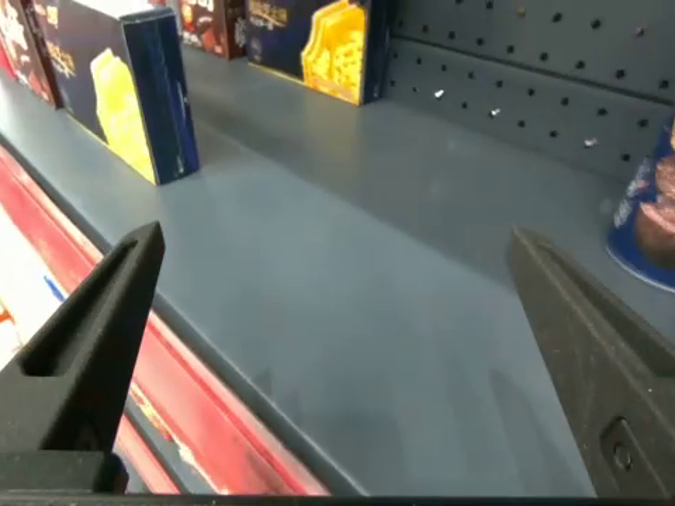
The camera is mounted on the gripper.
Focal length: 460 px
distance from point column 460, row 286 to the pegboard near column 532, row 85 is roughly 21.8 centimetres
The estimated distance from point column 356, row 204 to point column 356, row 463 is 17.2 centimetres.
Point column 397, row 380 is at a depth of 21.5 centimetres.
